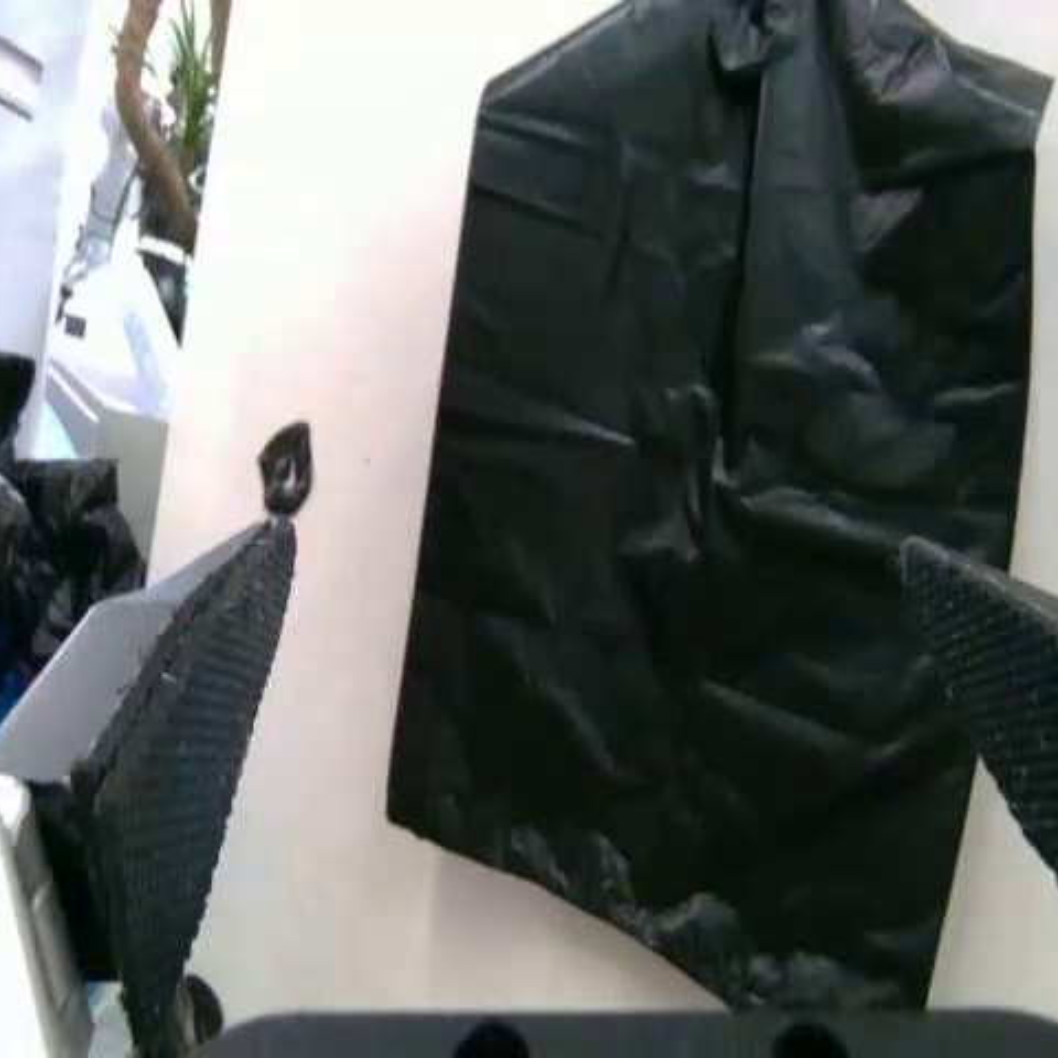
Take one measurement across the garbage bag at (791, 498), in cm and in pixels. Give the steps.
Actual size ≈ 30.3 cm
Endpoints: (435, 451), (1011, 528)
Apparent size = √((1011 − 435)² + (528 − 451)²) = 581 px
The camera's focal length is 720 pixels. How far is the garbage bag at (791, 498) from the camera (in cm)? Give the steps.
Depth = focal length × actual size ÷ apparent size = 720 × 30.3 ÷ 581 = 37.5 cm
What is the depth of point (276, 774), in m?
0.615
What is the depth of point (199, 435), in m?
0.709
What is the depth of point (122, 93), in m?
1.170
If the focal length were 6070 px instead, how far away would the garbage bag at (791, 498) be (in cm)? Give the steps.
Depth = focal length × actual size ÷ apparent size = 6070 × 30.3 ÷ 581 = 316.6 cm
